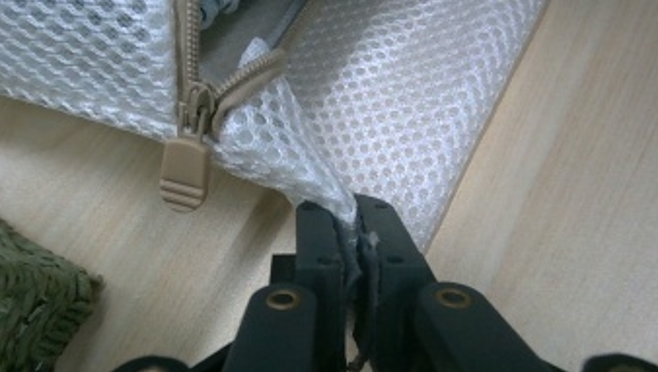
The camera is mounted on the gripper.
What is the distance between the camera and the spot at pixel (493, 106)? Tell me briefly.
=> Maybe 124 mm.
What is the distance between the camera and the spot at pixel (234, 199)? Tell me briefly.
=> Maybe 123 mm.
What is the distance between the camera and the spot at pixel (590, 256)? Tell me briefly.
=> Maybe 109 mm.
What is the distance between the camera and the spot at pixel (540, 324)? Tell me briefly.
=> Maybe 104 mm.
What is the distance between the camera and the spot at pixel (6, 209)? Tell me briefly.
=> Maybe 127 mm.
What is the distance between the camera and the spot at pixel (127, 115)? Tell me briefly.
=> Maybe 93 mm.
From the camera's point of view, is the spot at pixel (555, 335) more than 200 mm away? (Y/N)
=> N
